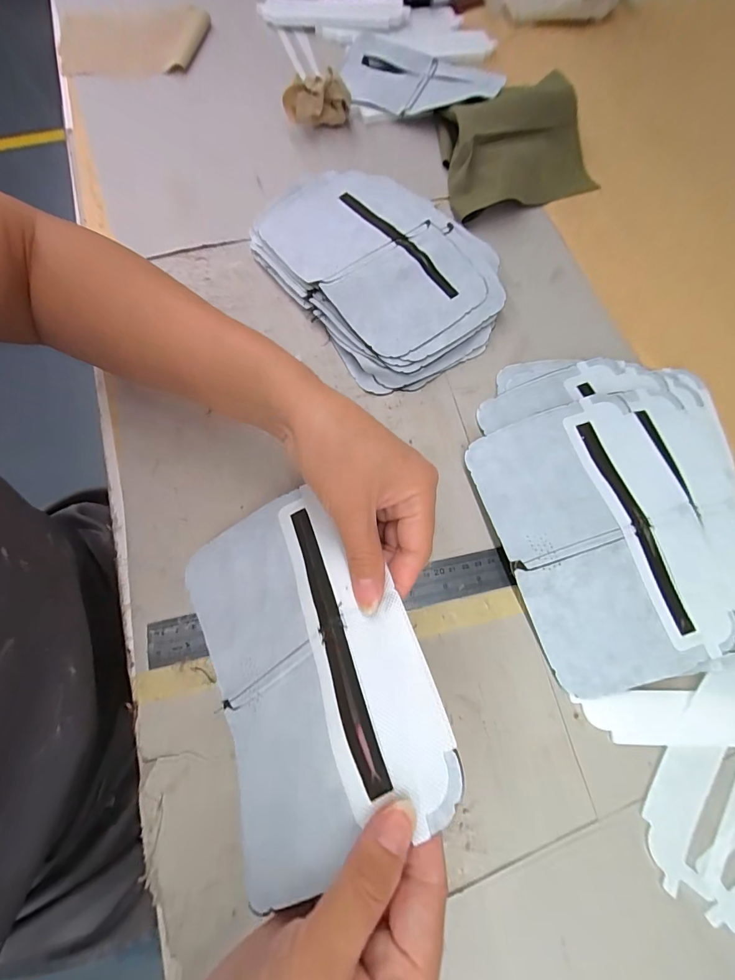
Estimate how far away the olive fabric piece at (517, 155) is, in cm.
42.5
